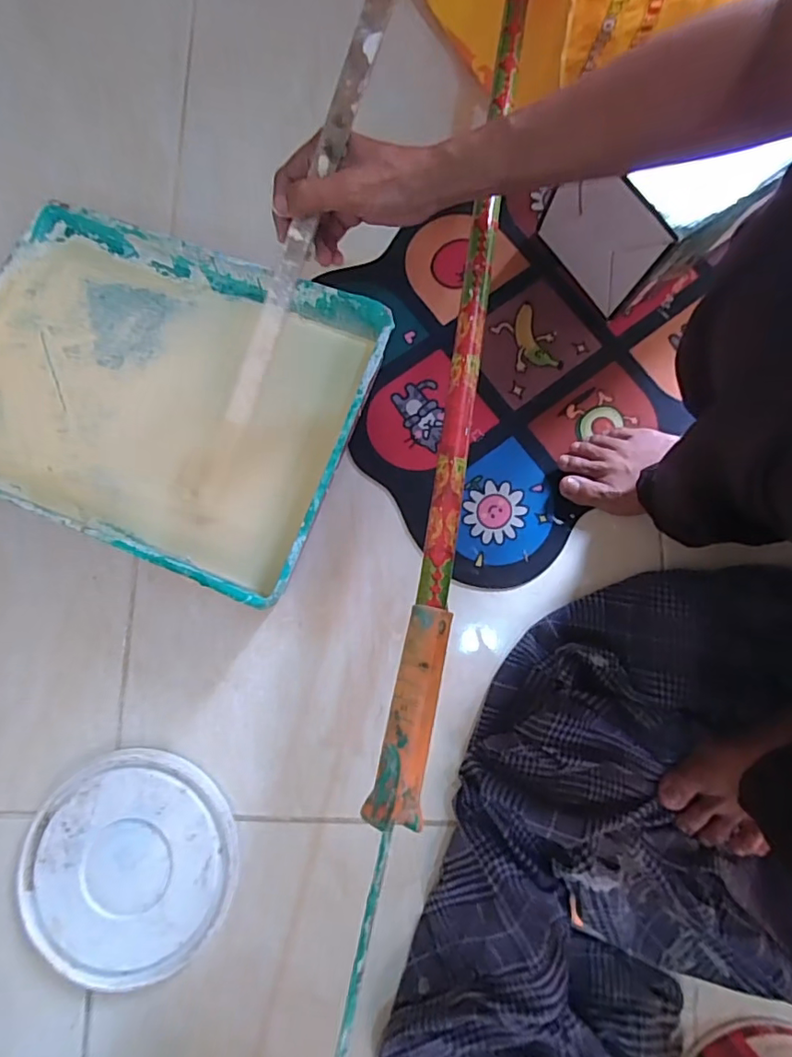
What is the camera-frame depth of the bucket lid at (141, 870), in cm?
44.9
